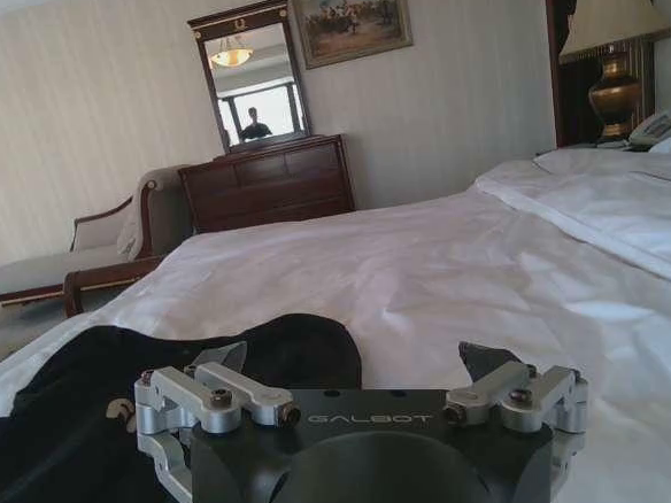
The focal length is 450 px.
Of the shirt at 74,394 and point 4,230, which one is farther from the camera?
Point 4,230.
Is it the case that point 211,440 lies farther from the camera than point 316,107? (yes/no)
No.
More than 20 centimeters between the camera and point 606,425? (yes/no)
Yes.
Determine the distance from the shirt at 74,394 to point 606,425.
59 centimeters.
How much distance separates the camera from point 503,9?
313 centimeters.
